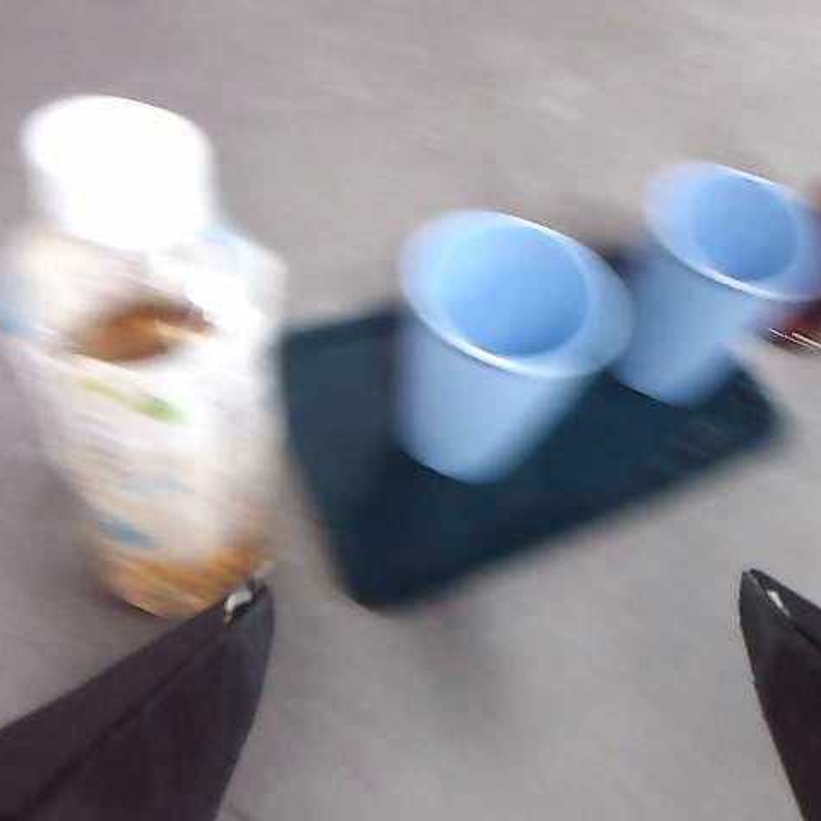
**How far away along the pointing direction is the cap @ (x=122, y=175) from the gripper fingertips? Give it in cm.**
7.1 centimeters

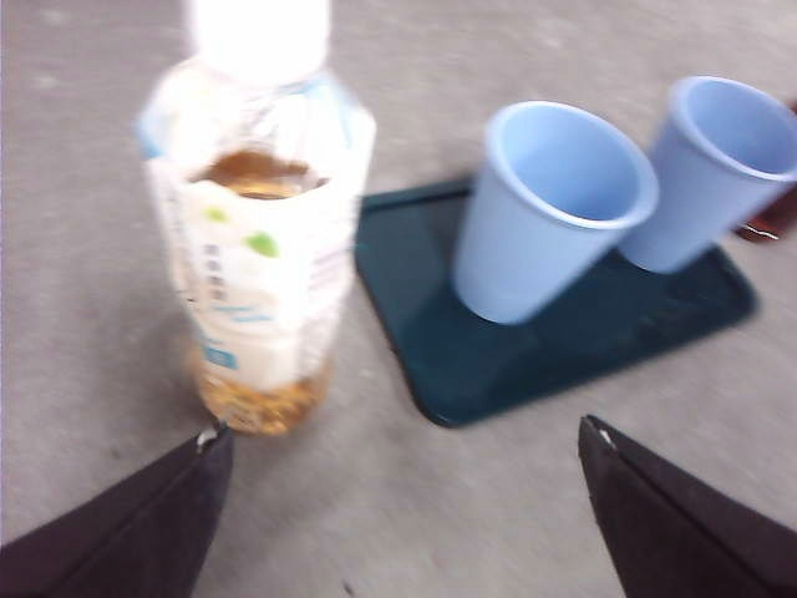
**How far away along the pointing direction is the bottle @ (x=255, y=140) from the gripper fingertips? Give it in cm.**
4.5 centimeters

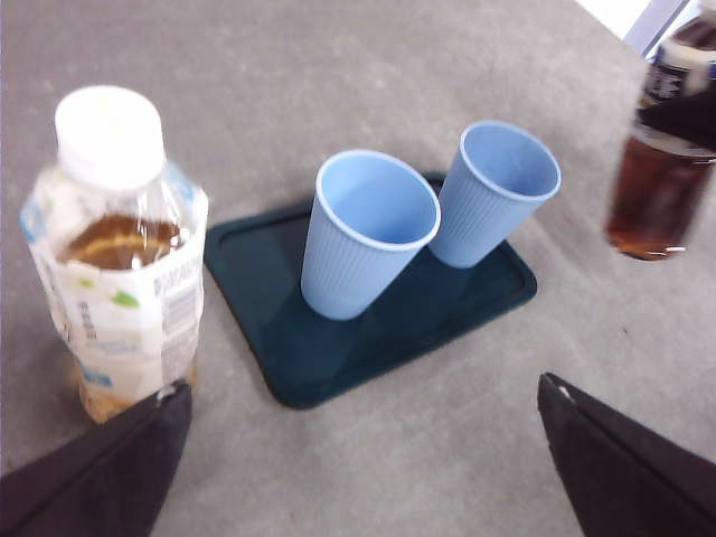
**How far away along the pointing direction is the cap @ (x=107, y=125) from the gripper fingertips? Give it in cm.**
5.9 centimeters

